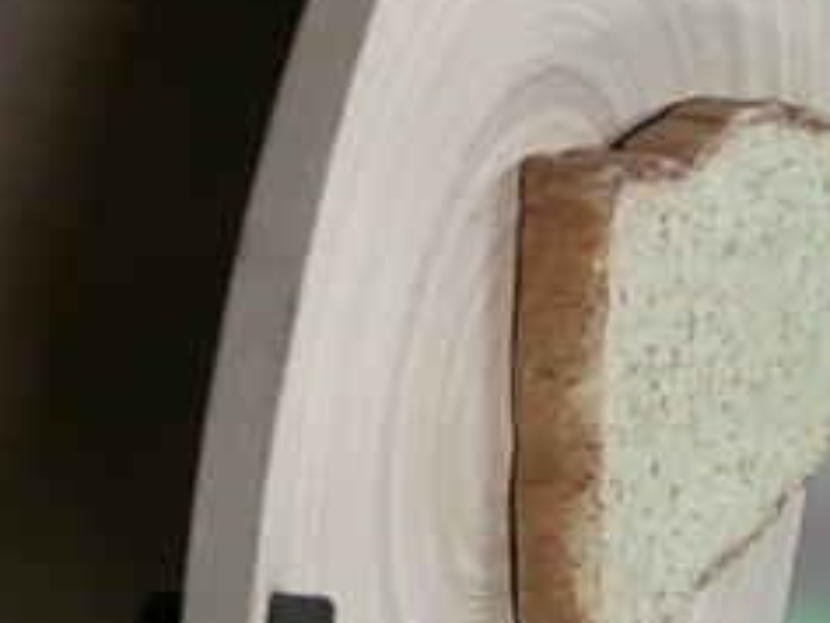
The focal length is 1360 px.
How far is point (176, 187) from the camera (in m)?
0.197
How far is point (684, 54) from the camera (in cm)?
29.8
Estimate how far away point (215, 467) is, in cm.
13.7
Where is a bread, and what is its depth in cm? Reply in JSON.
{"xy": [695, 250], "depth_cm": 28.1}
